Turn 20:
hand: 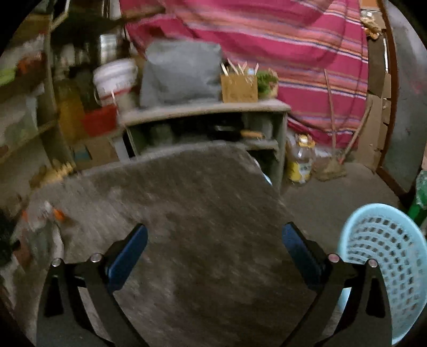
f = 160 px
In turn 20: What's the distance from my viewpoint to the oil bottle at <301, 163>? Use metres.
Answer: 0.918 m
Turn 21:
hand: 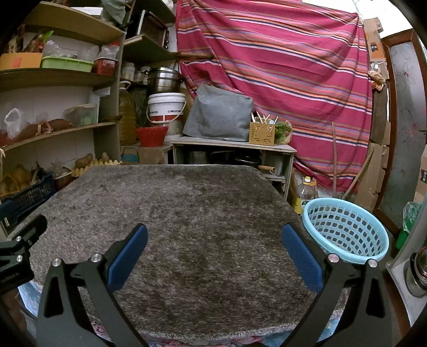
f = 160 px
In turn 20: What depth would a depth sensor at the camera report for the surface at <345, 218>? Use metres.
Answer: 0.708 m
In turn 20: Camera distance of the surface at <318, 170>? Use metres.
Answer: 1.067 m
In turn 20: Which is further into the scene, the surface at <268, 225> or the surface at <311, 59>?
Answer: the surface at <311, 59>
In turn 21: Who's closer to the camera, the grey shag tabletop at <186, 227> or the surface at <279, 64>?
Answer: the grey shag tabletop at <186, 227>
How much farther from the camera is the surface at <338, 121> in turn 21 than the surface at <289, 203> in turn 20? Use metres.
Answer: 0.204 m
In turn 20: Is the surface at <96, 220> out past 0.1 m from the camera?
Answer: yep
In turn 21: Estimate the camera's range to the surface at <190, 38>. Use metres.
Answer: 1.061 m
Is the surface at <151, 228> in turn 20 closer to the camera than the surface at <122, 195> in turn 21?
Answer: yep
